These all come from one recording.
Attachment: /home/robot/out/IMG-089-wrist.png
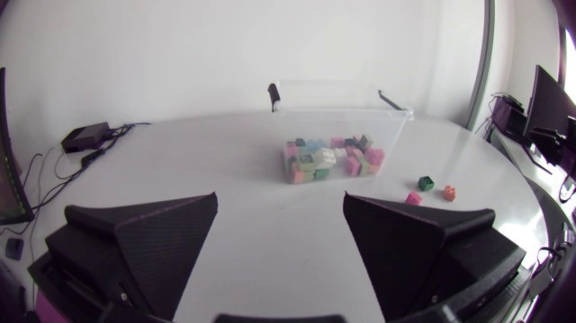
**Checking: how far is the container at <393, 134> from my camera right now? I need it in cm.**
about 37.8 cm

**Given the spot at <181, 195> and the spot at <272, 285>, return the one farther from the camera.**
the spot at <181, 195>

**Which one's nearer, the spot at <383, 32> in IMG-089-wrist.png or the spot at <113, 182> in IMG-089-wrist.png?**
the spot at <113, 182> in IMG-089-wrist.png

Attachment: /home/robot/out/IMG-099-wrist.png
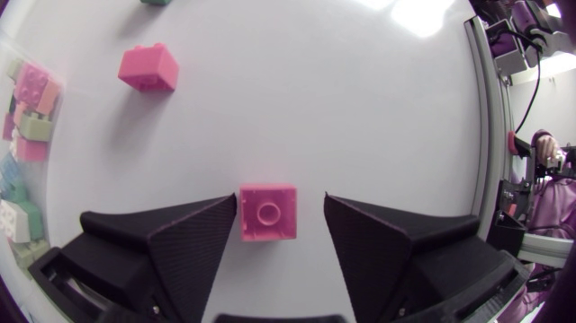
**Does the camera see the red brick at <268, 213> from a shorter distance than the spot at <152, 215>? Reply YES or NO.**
NO

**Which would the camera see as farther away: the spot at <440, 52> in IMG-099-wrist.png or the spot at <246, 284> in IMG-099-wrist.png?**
the spot at <440, 52> in IMG-099-wrist.png

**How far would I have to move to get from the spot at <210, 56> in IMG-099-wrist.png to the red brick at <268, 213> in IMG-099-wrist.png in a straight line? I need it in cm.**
about 11.2 cm

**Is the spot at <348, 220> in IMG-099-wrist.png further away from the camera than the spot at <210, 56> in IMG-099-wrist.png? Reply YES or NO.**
NO

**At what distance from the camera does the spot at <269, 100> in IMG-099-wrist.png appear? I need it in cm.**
about 13.4 cm

